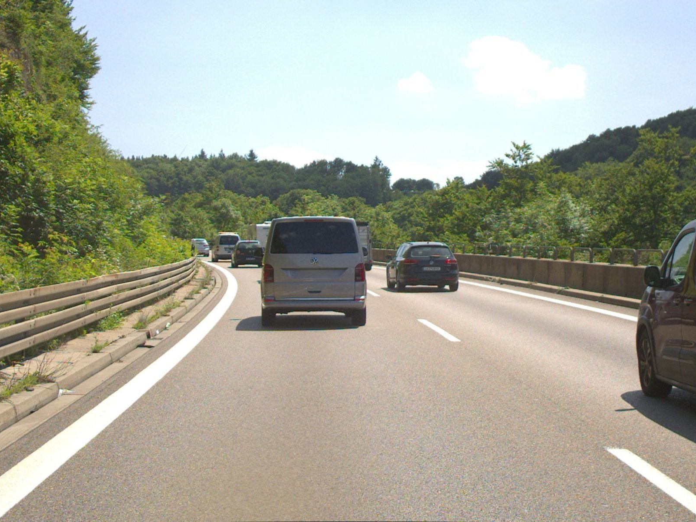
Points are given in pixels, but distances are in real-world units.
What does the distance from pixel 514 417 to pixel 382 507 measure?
4.48m

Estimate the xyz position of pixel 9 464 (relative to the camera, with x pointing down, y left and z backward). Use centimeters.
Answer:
(139, 233, -1026)

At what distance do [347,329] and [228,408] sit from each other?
11836mm

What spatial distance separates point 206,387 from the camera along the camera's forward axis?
1561 cm

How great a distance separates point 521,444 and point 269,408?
310cm

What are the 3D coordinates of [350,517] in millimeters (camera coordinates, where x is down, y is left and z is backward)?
(1408, -15, -8245)

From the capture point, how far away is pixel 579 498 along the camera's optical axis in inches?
352

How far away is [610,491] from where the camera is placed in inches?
358

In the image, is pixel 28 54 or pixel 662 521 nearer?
pixel 662 521

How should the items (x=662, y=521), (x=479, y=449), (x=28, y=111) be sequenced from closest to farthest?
(x=662, y=521)
(x=479, y=449)
(x=28, y=111)

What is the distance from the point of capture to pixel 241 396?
1456 cm

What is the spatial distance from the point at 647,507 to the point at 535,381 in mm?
7764

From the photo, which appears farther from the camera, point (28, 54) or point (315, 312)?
point (28, 54)

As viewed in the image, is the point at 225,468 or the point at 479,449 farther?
the point at 479,449

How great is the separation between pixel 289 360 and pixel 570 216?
56.2 m

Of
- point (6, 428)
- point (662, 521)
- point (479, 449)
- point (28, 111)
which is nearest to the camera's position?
point (662, 521)

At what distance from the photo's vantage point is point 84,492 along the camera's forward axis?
30.0ft

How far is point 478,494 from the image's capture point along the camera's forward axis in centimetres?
904

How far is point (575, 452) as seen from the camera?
10949mm

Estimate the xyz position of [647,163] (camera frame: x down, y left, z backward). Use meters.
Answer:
(-4.84, -14.95, -74.40)

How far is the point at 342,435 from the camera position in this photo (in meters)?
11.7

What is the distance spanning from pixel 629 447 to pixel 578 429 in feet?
3.50

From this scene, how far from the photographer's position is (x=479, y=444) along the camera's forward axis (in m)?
11.3
